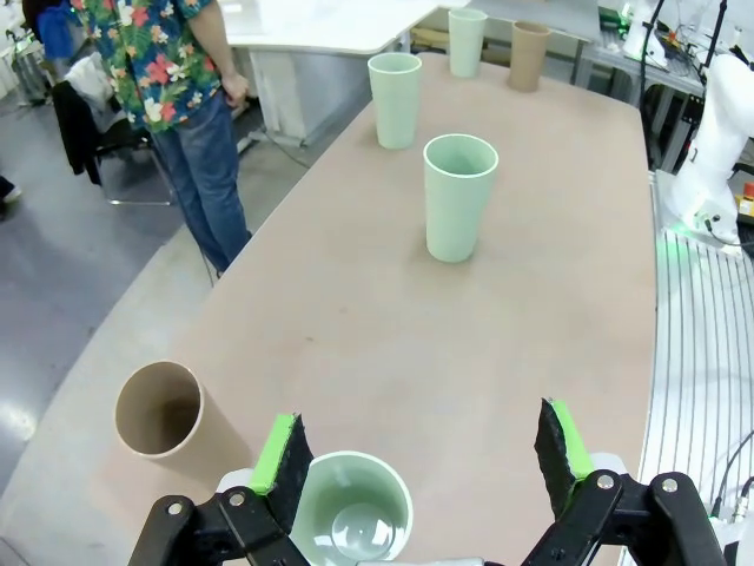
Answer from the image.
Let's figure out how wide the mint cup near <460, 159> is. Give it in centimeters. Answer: Looks like 7.6 cm.
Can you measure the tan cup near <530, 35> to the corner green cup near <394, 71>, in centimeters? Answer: 35.3 cm
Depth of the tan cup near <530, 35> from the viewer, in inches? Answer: About 30.2 in.
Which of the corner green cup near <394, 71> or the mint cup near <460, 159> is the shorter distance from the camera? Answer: That would be the mint cup.
